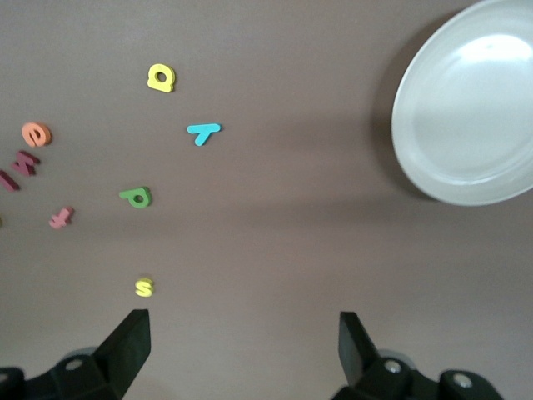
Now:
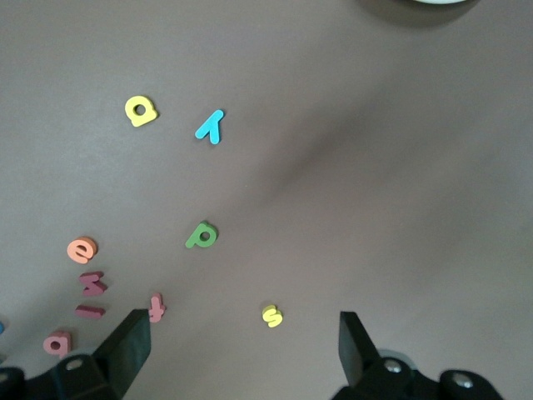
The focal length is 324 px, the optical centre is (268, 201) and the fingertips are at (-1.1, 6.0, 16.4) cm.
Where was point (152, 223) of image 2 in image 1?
[107, 159]
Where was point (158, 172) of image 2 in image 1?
[140, 129]
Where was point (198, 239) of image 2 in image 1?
[132, 197]
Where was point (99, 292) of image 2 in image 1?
[25, 173]
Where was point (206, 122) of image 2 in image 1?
[203, 125]
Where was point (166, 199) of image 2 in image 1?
[131, 151]
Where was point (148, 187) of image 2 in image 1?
[124, 132]
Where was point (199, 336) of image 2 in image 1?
[79, 261]
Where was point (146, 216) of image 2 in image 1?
[107, 151]
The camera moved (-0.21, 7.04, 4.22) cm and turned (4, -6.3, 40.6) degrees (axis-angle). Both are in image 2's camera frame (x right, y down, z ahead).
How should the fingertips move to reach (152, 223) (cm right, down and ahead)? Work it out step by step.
Match in image 1: (107, 159)
Lens distortion: small
Without the rotation = (107, 159) rotated by (-4, 6.3, -40.6) degrees = (164, 279)
Disparity in y = 279 - 223 = 56 px
Pixels from centre = 279 - 201 = 78 px
Depth = (focal length · move down - pixels from centre · move ahead) / disparity = (324 · 7.04 - 78 · 4.22) / 56 = (2280.96 - 329.16) / 56 = 1951.8 / 56 = 34.9 cm
Right of the camera = (x - centre x) · depth / focal length = (152 - 268) · 34.9 / 324 = -12.5 cm
Down from the camera = (y - centre y) · depth / focal length = (223 - 201) · 34.9 / 324 = 2.4 cm
From the fingertips = (right, down, depth) - fingertips = (-12.5, 2.4, 34.9) - (-1.1, 6.0, 16.4) = (-11.4, -3.6, 18.5) cm
Is that point where the fingertips would close? no
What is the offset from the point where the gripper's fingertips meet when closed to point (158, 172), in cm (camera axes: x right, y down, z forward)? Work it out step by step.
Match in image 1: (140, 129)
Lens distortion: small
Without the rotation = (140, 129) rotated by (-4, 6.3, -40.6) degrees = (170, 237)
Disparity in y = 237 - 172 = 65 px
Pixels from centre = 237 - 201 = 36 px
Depth = (focal length · move down - pixels from centre · move ahead) / disparity = (324 · 7.04 - 36 · 4.22) / 65 = (2280.96 - 151.92) / 65 = 2129.04 / 65 = 32.8 cm
Right of the camera = (x - centre x) · depth / focal length = (158 - 268) · 32.8 / 324 = -11.1 cm
Down from the camera = (y - centre y) · depth / focal length = (172 - 201) · 32.8 / 324 = -2.9 cm
From the fingertips = (right, down, depth) - fingertips = (-11.1, -2.9, 32.8) - (-1.1, 6.0, 16.4) = (-10.0, -8.9, 16.4) cm
Is that point where the fingertips would close? no
